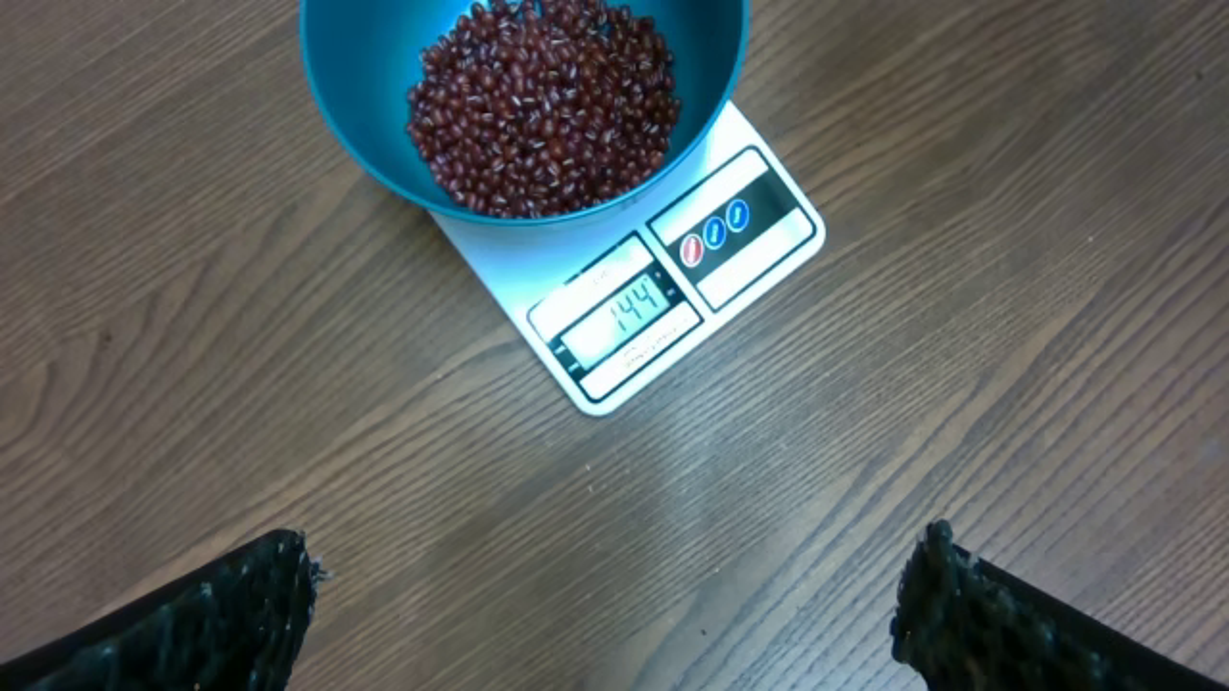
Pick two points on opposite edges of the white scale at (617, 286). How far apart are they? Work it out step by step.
Physical span ≈ 15.1 cm
Edge pixels: (514, 321), (759, 135)
Span in the image = √((759 - 514)² + (321 - 135)²) = 308 px
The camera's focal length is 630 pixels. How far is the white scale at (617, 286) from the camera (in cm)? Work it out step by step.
Distance from the camera = focal length · physical span / span in the image = 630 · 15.1 / 308 = 30.9 cm
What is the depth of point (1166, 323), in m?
0.319
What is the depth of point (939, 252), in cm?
32.3
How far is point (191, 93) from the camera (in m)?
0.336
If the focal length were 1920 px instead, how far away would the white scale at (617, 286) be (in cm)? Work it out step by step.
Distance from the camera = focal length · physical span / span in the image = 1920 · 15.1 / 308 = 94.1 cm
